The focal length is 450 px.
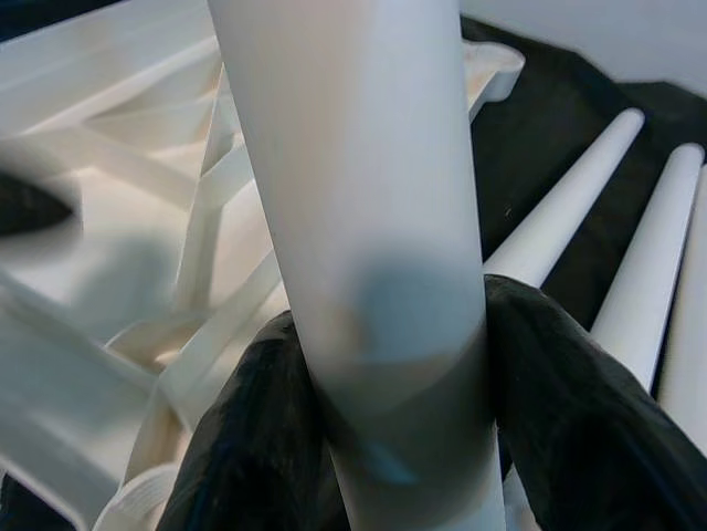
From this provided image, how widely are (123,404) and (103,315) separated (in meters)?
0.048

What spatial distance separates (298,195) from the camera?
0.209 ft

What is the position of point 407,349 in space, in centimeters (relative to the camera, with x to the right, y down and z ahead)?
(0.8, 1.3, 6.7)

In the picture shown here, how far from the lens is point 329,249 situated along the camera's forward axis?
6.4cm

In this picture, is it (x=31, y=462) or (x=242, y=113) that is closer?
(x=242, y=113)

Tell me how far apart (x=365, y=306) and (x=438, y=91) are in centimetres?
3.3

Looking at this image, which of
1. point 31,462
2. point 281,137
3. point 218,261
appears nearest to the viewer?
point 281,137

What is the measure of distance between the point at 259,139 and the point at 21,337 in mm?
191

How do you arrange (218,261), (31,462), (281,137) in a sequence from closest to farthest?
(281,137) < (31,462) < (218,261)

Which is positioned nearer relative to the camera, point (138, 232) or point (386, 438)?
point (386, 438)

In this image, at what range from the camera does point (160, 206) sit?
0.873 ft

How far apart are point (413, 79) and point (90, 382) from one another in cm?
19.1

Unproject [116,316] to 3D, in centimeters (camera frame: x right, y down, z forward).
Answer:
(-11.2, 2.7, 21.1)

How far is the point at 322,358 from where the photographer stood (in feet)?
0.235

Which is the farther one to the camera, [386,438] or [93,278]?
[93,278]

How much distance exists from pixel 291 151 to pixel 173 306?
0.594ft

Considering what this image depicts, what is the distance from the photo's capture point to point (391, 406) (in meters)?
0.070

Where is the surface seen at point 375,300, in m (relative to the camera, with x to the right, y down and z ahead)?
(0.003, 0.006, 0.065)

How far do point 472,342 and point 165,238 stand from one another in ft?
0.716

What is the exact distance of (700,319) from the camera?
10.97 inches

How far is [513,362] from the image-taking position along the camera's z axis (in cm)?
6.9

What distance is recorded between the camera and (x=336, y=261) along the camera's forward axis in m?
0.064

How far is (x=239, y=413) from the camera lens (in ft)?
0.203
